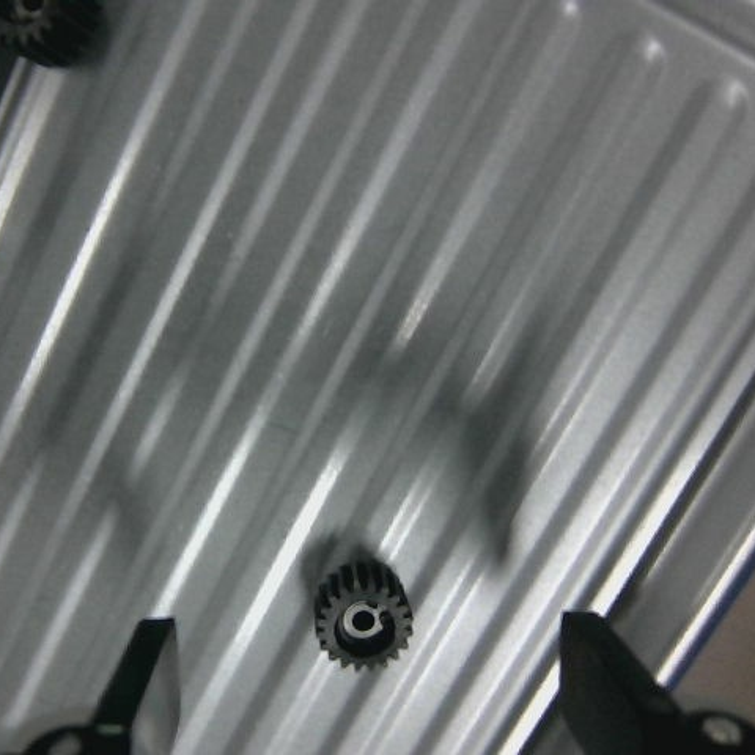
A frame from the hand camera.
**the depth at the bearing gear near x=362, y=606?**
Approx. 16 centimeters

